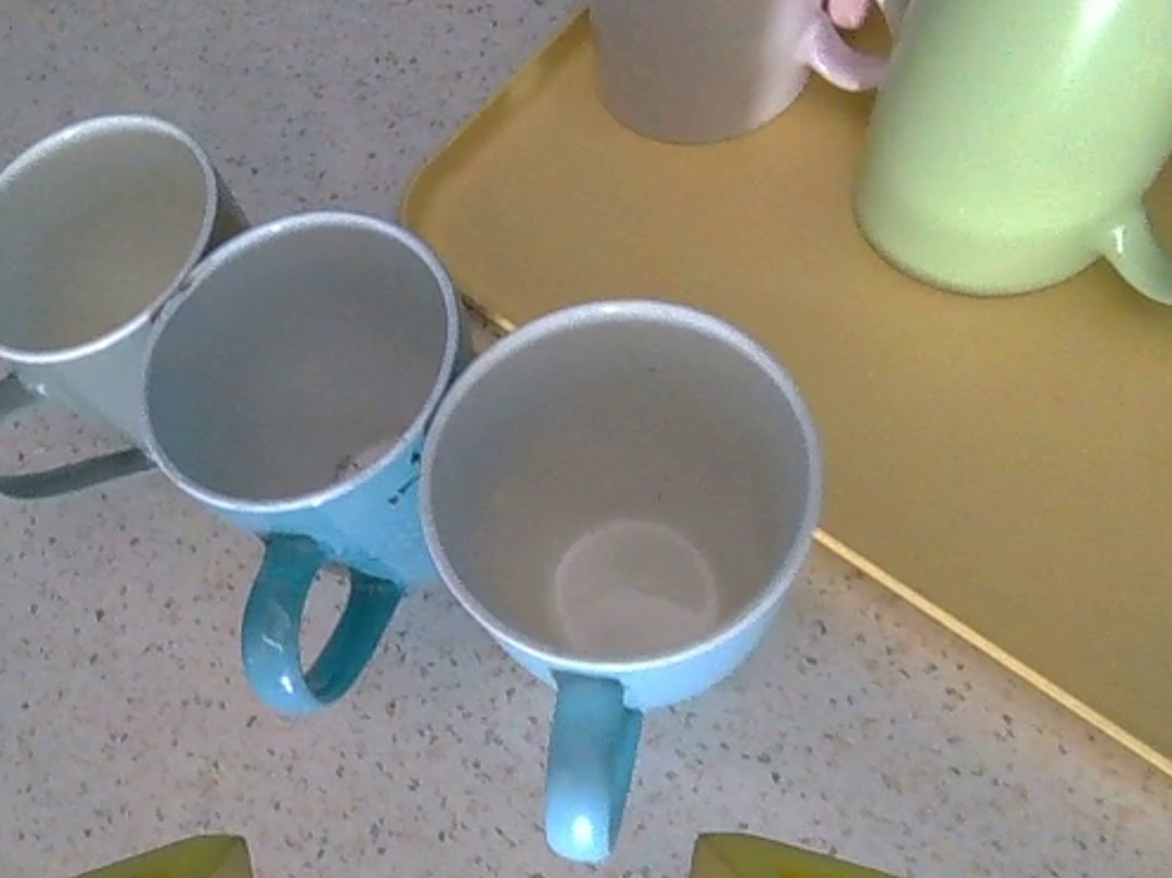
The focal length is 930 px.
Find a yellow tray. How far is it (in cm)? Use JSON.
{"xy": [1016, 443], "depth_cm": 27.4}
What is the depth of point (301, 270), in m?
0.246
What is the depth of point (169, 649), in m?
0.317
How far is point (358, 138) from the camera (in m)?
0.378
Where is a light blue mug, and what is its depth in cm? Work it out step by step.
Position in the image: (306, 351)
Edges: (243, 232), (400, 598)
Size in pixels = √((400 - 243)² + (598 - 232)²) = 398 px
Actual size ≈ 11.1 cm
Distance = focal length · actual size / size in pixels = 930 · 11.1 / 398 = 25.9 cm
